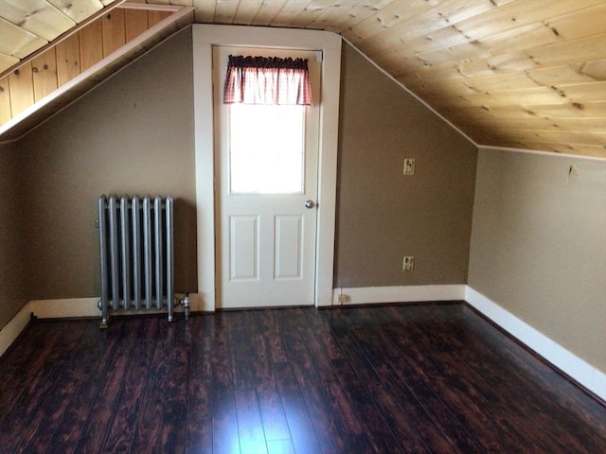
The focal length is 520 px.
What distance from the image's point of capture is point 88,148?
3605 mm

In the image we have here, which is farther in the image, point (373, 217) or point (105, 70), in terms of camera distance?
point (373, 217)

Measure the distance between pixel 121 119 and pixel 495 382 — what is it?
292 centimetres

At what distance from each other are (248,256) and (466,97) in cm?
191

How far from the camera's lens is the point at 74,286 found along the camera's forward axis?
3760mm

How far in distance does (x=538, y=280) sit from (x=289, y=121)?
2020mm

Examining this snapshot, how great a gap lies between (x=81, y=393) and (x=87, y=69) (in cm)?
171

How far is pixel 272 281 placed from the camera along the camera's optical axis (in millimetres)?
4059

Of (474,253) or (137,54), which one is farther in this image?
(474,253)

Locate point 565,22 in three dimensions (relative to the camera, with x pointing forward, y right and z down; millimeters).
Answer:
(1902, 953, -744)

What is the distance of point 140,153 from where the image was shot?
145 inches

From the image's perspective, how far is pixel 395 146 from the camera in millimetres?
4008

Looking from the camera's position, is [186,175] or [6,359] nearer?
[6,359]

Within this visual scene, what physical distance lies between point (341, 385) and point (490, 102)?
185cm

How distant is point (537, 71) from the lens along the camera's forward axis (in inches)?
92.9

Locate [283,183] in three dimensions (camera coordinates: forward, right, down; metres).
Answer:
(3.92, -0.14, -0.33)

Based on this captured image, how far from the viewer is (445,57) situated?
9.41 feet

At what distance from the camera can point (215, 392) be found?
283cm

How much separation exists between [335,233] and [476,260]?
117 cm

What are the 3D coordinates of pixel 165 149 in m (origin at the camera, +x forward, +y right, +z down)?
(3.70, -0.97, -0.54)

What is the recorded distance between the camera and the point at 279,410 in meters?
2.68
